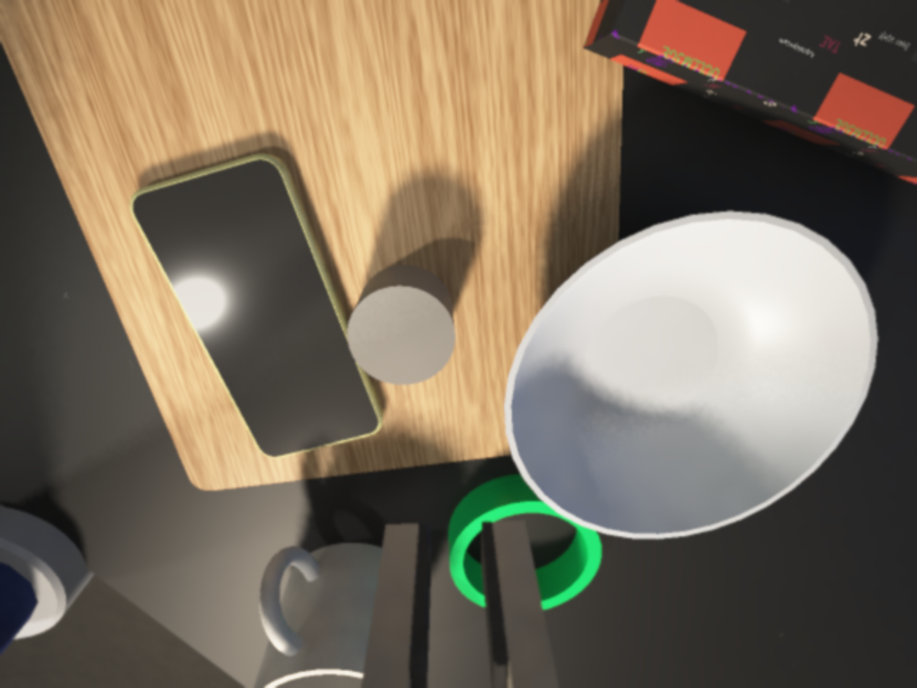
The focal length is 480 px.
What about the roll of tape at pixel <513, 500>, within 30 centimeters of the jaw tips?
Yep
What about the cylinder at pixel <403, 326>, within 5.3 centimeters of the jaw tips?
Nope
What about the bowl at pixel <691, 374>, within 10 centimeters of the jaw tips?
Nope
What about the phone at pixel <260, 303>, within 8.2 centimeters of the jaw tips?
Nope
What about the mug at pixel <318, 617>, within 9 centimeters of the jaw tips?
Nope
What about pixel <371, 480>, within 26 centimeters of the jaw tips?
Yep
